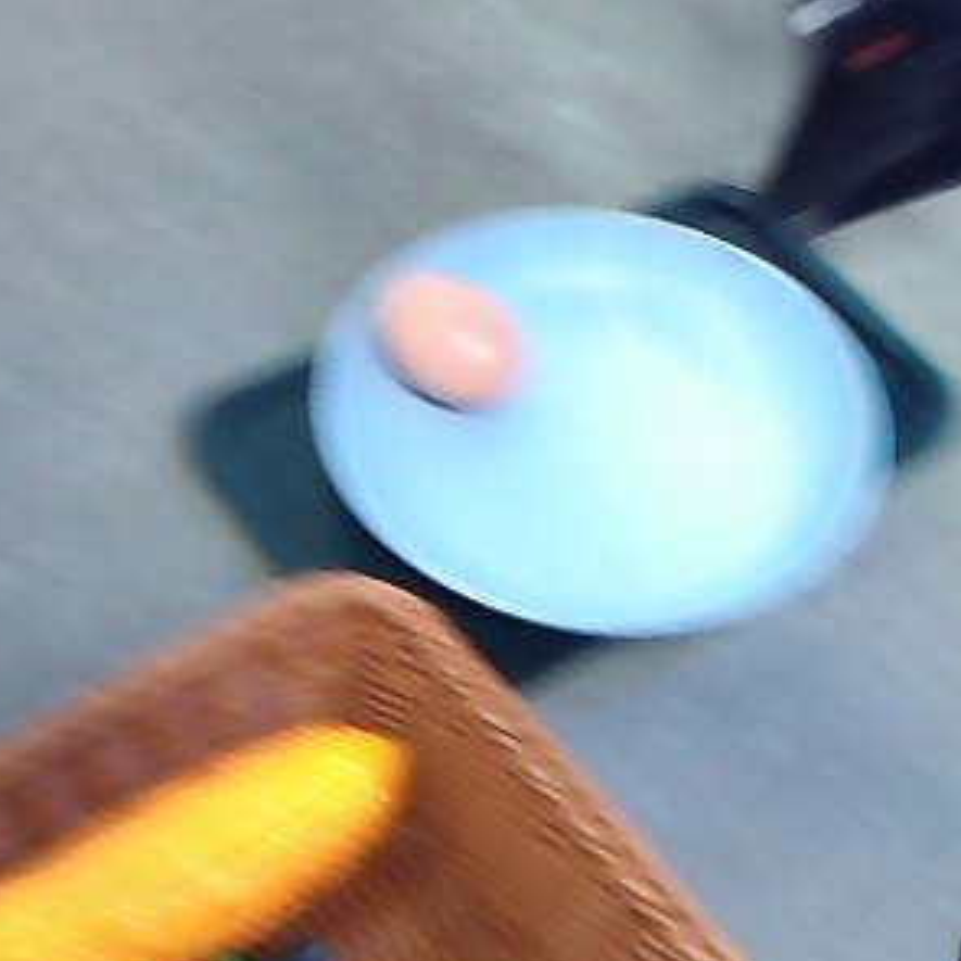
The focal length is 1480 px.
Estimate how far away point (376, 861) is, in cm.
46.0
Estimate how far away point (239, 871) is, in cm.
41.1
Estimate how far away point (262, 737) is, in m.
0.46
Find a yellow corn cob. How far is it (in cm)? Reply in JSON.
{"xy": [167, 887], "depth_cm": 40.0}
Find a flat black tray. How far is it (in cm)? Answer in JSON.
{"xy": [252, 441], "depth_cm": 55.6}
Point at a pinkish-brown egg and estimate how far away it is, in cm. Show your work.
Location: (447, 337)
Edges: (379, 295), (514, 379)
Span in pixels = √((514 - 379)² + (379 - 295)²) = 159 px
Actual span ≈ 5.9 cm
Distance from the camera = focal length · actual span / span in pixels = 1480 · 5.9 / 159 = 54.9 cm
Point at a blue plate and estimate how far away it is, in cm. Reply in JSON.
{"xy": [659, 454], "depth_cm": 57.6}
